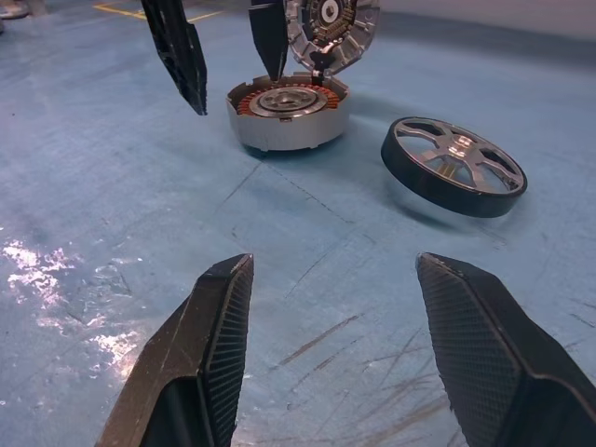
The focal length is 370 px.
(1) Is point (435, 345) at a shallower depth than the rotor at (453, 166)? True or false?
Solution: true
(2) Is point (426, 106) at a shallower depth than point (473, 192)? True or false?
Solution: false
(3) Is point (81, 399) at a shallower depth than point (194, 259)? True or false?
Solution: true
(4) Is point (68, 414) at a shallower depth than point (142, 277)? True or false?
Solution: true
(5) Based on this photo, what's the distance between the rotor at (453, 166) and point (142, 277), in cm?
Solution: 18.1
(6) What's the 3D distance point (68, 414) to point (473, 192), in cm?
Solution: 20.5
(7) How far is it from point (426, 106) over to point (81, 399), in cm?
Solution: 32.3
